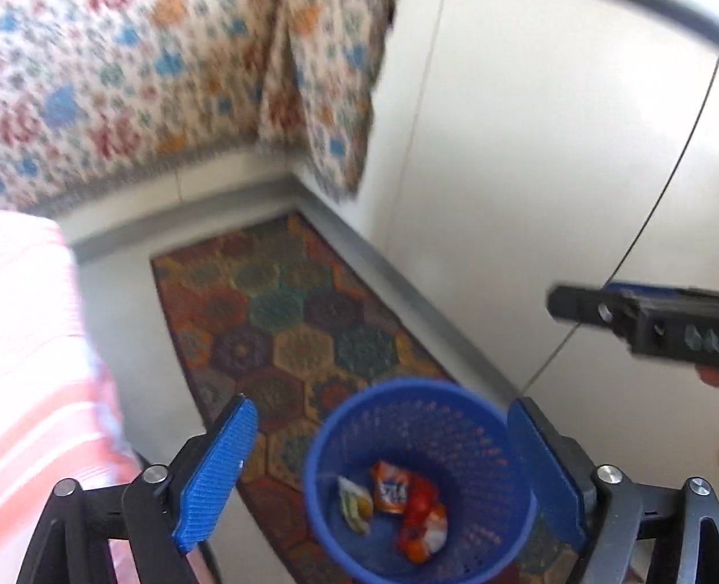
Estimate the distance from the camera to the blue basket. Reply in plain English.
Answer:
About 18.0 inches.
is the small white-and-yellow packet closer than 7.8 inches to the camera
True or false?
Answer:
false
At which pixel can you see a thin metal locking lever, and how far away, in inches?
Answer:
There isn't a thin metal locking lever in this view.
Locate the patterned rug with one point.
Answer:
(291,327)
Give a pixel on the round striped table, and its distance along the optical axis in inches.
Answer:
I can't spot any round striped table.
